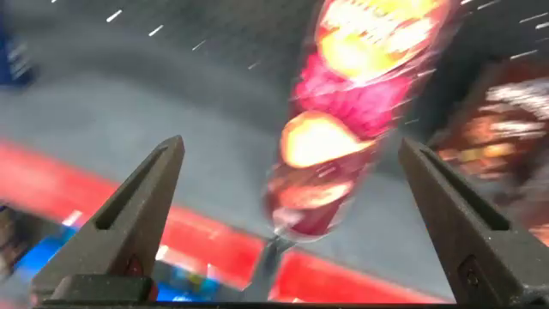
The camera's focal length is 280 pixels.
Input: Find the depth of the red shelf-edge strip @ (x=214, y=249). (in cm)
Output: ~22.1 cm.
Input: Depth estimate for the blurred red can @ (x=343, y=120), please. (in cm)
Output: ~16.2 cm.
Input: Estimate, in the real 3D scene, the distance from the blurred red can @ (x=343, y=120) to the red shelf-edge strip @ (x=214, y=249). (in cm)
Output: ~14.1 cm.
